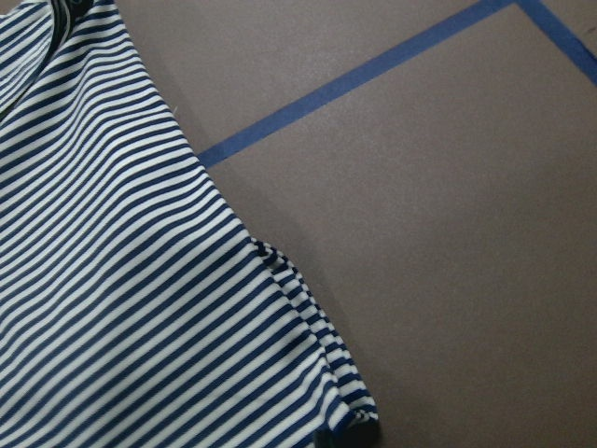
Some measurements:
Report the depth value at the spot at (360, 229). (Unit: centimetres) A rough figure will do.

19 cm.

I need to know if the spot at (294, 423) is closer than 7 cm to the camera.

No.

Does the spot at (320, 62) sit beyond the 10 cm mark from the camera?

Yes.

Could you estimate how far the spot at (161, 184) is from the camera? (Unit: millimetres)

197 mm.

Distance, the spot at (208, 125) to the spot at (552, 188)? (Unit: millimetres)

159 mm.

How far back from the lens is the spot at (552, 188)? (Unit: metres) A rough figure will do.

0.18 m.

